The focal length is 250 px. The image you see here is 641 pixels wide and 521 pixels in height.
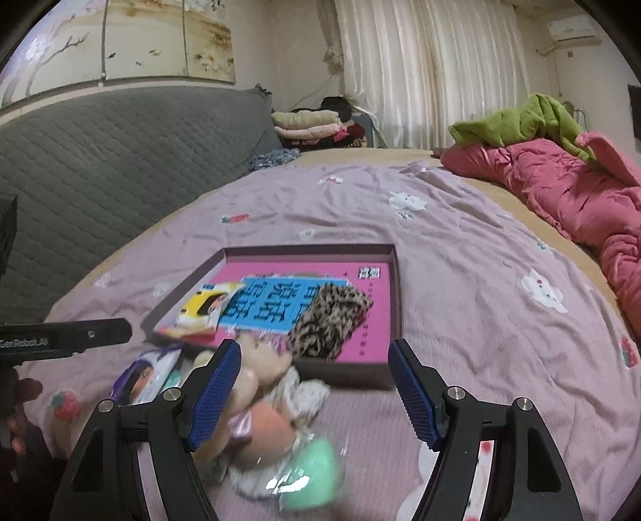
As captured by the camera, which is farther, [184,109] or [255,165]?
[255,165]

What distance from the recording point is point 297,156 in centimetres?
153.3

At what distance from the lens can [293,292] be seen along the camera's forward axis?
33.3 cm

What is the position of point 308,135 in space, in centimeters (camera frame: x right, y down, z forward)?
(-8.4, -93.8, 172.9)

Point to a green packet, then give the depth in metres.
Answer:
[313,477], 0.111 metres

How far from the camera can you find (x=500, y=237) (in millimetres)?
396

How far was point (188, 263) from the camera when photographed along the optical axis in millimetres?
436

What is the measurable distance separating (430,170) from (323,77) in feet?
7.557

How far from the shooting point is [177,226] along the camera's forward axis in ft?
2.025

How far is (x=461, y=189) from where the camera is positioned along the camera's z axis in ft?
2.042

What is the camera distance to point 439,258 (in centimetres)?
35.5

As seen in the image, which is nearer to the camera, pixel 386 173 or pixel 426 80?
pixel 386 173

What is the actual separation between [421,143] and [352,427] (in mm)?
2857

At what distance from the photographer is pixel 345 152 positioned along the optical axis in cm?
150.1

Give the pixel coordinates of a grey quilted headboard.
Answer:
[96,159]

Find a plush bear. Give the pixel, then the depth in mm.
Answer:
[255,376], 151 mm

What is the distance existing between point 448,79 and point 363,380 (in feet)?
9.635

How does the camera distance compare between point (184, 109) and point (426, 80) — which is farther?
point (426, 80)

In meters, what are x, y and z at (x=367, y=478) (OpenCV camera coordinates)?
(0.034, 0.153, 0.126)

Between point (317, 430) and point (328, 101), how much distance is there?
9.432 ft
